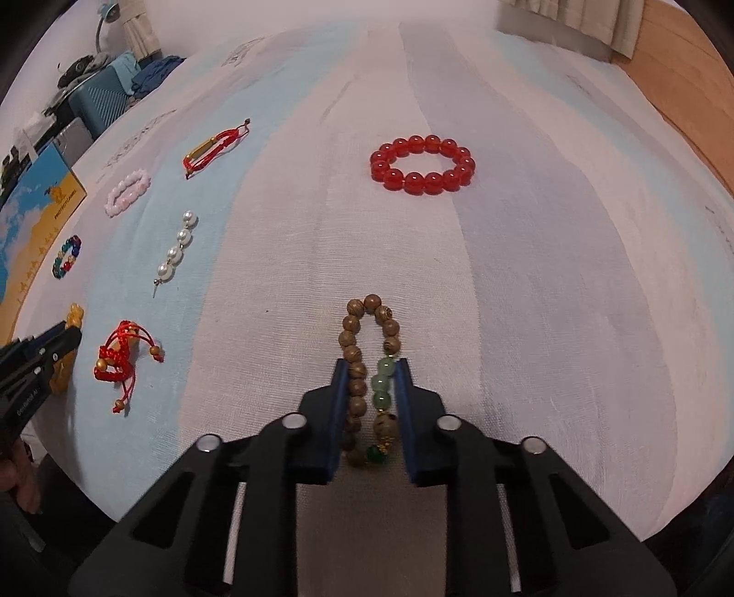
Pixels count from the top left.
[request] What distance separates the surface at x=429, y=370 from the camera? Use inches. Round it.
[reply] Depth: 5 inches.
[request] What distance separates the surface at x=547, y=419 from the camera? Use inches. Round it.
[reply] Depth: 4 inches.
[request] What distance separates the surface at x=595, y=385 from the camera? Use inches. Round it.
[reply] Depth: 4 inches.
[request] What distance separates the surface at x=258, y=69 from the camera? Use inches. Round it.
[reply] Depth: 18 inches.
[request] What distance separates the surface at x=208, y=180 from the camera? Use inches. Round it.
[reply] Depth: 8 inches.
[request] What distance separates the surface at x=573, y=272 from the camera? Use inches. Round it.
[reply] Depth: 6 inches.
